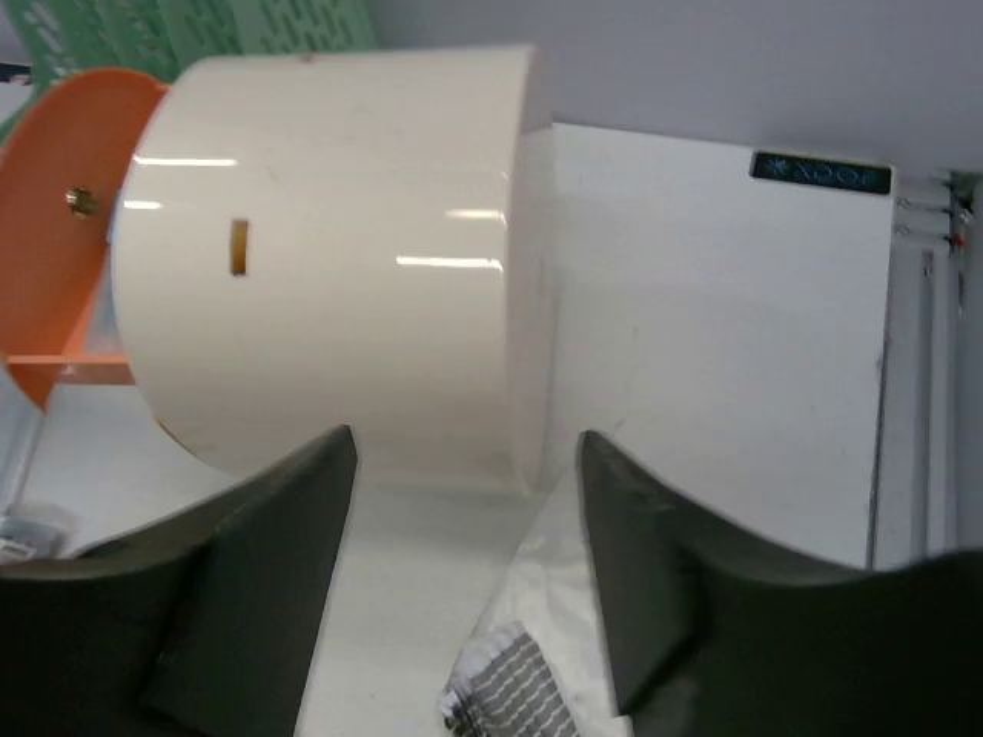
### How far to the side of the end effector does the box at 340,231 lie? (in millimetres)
52 millimetres left

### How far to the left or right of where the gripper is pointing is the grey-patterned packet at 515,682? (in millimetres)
20 millimetres right

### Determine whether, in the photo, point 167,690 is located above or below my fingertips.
below

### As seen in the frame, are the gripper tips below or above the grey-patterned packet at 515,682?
above

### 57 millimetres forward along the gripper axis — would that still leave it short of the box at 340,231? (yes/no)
yes

